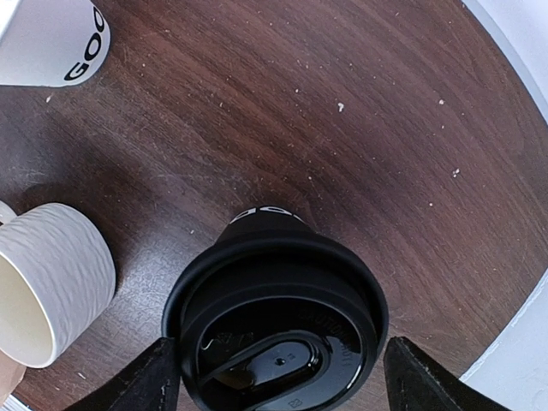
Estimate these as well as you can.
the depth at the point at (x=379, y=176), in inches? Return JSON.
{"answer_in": 8.0}
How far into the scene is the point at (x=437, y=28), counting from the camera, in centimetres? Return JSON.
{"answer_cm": 18.1}
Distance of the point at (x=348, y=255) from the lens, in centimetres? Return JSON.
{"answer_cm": 9.4}
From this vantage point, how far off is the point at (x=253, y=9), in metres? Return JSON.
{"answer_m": 0.170}
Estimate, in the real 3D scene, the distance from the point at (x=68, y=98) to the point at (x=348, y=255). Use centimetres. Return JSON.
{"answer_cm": 21.9}
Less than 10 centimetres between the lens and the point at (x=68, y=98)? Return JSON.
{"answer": false}
